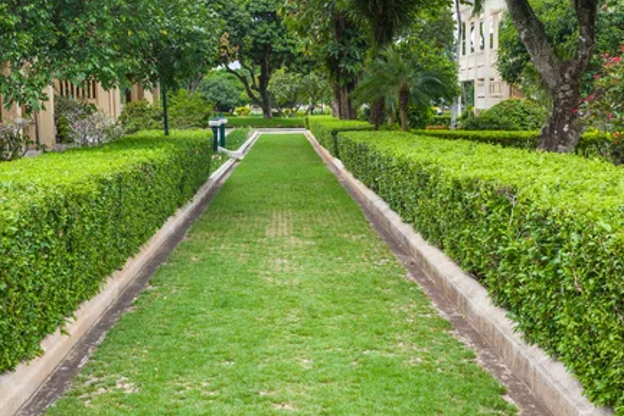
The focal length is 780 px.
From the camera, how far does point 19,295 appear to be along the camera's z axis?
5.01 meters

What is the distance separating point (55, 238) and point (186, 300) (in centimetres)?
193

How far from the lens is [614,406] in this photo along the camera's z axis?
4.11 metres

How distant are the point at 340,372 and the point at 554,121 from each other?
11.1m

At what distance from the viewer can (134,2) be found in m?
12.7

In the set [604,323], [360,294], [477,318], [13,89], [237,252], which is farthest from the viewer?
[13,89]

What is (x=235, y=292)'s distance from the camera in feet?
25.3

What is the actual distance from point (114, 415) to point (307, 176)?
15326 millimetres

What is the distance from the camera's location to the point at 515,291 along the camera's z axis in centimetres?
577

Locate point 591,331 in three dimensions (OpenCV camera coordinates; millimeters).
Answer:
(1560, 693, 4361)

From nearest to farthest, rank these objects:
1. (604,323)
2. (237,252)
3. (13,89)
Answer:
(604,323) → (237,252) → (13,89)

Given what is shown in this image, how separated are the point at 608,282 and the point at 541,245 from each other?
115 centimetres

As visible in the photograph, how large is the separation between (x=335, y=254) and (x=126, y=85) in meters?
5.23

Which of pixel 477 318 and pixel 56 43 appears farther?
pixel 56 43

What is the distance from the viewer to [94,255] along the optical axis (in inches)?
272

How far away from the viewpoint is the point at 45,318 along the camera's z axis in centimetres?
562

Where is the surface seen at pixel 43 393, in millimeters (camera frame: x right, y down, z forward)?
(-1811, 1256, 5172)

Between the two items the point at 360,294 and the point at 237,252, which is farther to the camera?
the point at 237,252

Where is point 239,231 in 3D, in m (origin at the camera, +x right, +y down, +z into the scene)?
(-1.08, 0.35, 11.58)

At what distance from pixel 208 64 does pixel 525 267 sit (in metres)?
11.2

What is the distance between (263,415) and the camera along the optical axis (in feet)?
15.4

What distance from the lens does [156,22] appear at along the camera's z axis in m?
13.7

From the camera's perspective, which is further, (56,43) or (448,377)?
(56,43)
